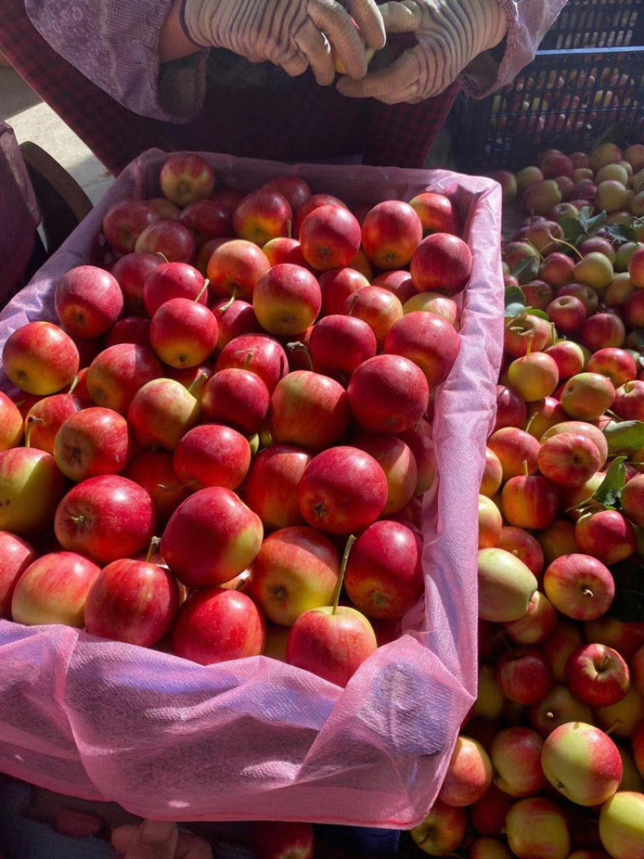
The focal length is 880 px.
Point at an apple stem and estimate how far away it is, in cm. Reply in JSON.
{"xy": [343, 571], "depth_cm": 40.2}
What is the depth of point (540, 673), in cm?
49.2
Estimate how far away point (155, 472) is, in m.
0.465
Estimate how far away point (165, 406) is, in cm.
46.0
